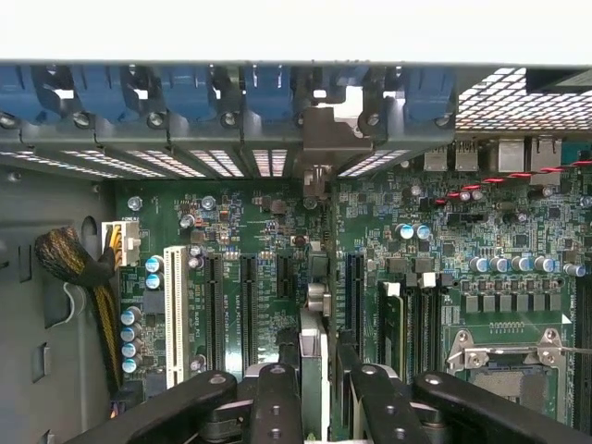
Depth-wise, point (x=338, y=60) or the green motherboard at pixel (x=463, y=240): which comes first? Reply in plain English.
Looking at point (x=338, y=60) and the green motherboard at pixel (x=463, y=240), the camera sits closer to point (x=338, y=60).
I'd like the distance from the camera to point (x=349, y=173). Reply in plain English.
The camera is separated from point (x=349, y=173) by 186 millimeters.
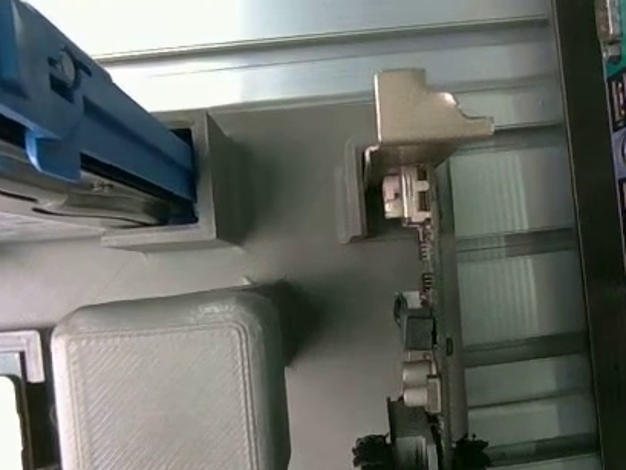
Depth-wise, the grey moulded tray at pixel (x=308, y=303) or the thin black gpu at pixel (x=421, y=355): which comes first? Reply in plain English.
Looking at the grey moulded tray at pixel (x=308, y=303) and the thin black gpu at pixel (x=421, y=355), the camera sits closer to the thin black gpu.
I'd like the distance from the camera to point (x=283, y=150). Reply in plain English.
The camera is separated from point (x=283, y=150) by 222 millimeters.
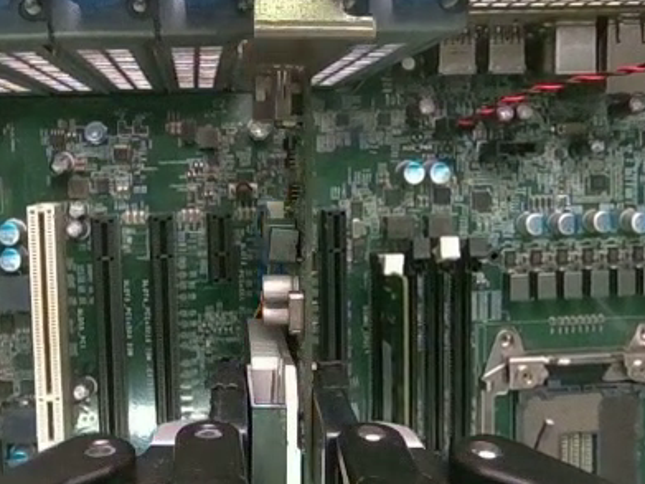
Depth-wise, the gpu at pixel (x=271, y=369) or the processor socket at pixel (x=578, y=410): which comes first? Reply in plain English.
Looking at the gpu at pixel (x=271, y=369) and the processor socket at pixel (x=578, y=410), the camera sits closer to the gpu.
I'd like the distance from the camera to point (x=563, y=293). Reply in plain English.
The camera is separated from point (x=563, y=293) by 260 millimeters.
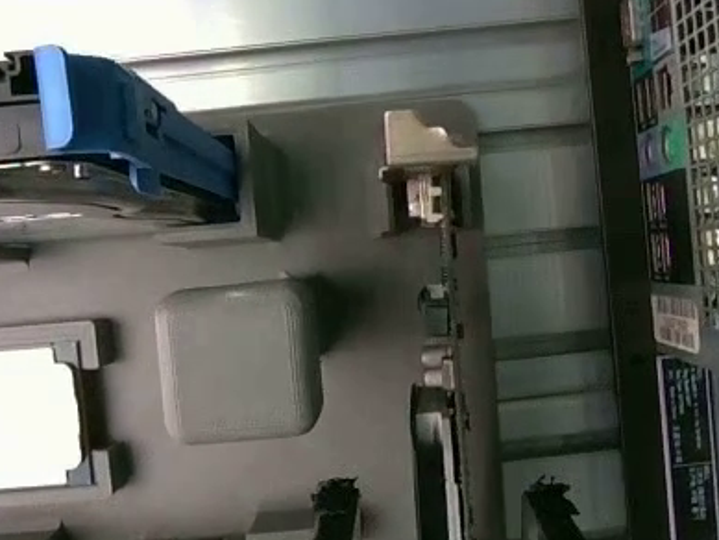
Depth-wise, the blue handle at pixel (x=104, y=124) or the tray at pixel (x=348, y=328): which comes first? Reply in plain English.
Looking at the blue handle at pixel (x=104, y=124) and the tray at pixel (x=348, y=328), the camera sits closer to the blue handle.
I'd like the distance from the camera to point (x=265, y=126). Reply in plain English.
The camera is separated from point (x=265, y=126) by 276 millimeters.
